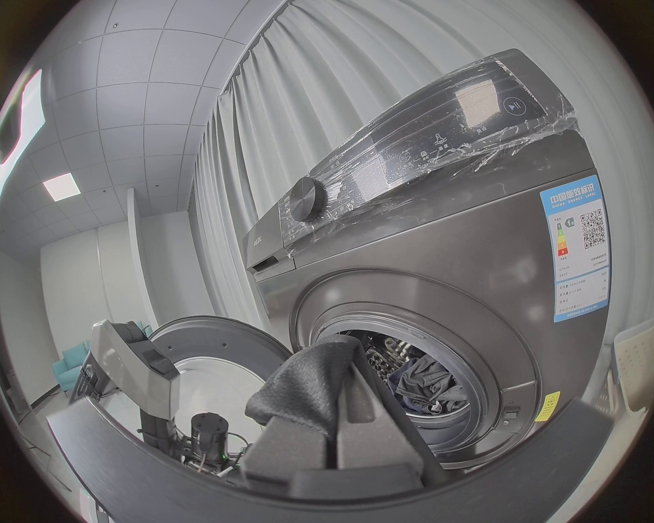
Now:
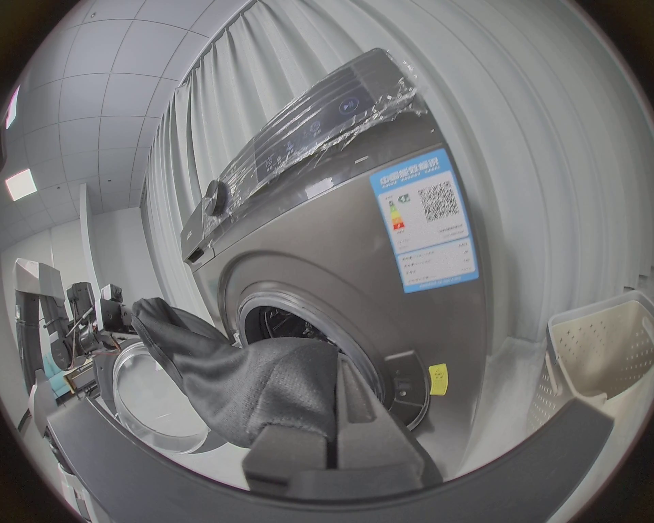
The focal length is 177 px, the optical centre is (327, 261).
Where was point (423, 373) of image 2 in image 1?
[538, 402]
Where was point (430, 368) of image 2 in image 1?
[547, 396]
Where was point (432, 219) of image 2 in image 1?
[588, 247]
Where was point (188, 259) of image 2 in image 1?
[253, 268]
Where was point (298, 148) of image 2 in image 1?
[457, 144]
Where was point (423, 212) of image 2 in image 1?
[582, 239]
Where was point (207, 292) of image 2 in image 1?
[275, 305]
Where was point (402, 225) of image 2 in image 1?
[565, 251]
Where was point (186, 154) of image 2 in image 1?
[236, 160]
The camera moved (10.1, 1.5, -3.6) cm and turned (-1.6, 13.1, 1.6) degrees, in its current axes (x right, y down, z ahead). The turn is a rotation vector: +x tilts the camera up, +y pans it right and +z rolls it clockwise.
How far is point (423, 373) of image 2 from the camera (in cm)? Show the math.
Match in image 1: (538, 402)
Lens distortion: too large to triangulate
Depth ≈ 17.0 cm
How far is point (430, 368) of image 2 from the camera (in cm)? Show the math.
Match in image 1: (547, 396)
Lens distortion: too large to triangulate
Depth ≈ 16.3 cm
